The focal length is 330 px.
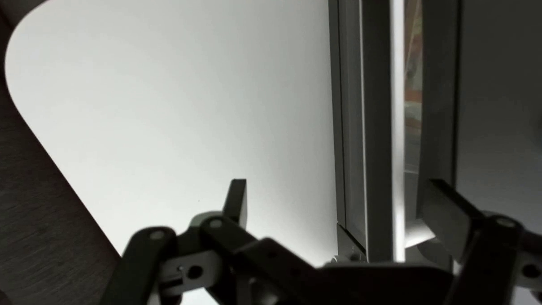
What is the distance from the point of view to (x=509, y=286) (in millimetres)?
79

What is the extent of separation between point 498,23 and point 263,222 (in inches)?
12.04

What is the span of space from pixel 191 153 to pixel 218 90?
0.259 feet

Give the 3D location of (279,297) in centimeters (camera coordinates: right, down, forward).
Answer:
(0.2, 3.5, 8.0)

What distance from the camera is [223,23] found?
13.83 inches

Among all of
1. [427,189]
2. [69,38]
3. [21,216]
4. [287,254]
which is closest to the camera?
[287,254]

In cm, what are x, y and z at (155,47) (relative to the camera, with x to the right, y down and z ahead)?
(-12.4, -11.3, 35.6)

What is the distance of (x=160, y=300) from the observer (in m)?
0.092

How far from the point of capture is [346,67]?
32.5 centimetres

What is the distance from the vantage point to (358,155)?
1.081ft

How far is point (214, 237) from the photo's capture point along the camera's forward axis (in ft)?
0.351

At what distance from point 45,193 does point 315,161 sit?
0.745 m

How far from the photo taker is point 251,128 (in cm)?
37.6

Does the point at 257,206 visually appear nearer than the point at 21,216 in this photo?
Yes

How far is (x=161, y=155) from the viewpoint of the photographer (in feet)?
1.251

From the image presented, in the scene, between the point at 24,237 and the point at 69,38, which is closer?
the point at 69,38

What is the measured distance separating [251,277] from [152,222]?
34.2 cm
